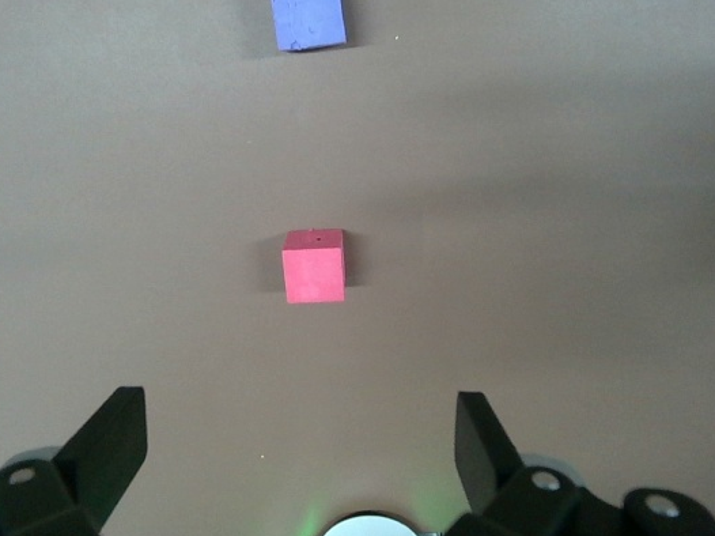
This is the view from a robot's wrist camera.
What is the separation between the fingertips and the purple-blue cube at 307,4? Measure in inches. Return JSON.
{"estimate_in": 15.3}
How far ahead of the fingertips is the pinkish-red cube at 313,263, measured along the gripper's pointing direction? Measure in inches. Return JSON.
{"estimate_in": 14.6}
